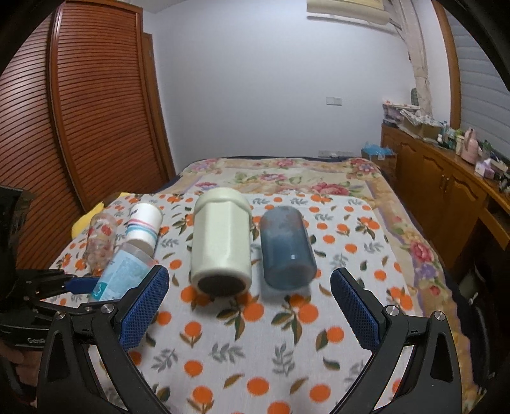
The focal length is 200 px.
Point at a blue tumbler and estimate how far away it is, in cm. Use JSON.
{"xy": [289, 265], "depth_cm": 20.3}
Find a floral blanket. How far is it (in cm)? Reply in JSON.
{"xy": [356, 177], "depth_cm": 106.3}
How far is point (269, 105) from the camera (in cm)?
187.8
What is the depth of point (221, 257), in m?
0.199
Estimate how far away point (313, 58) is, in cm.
148.9
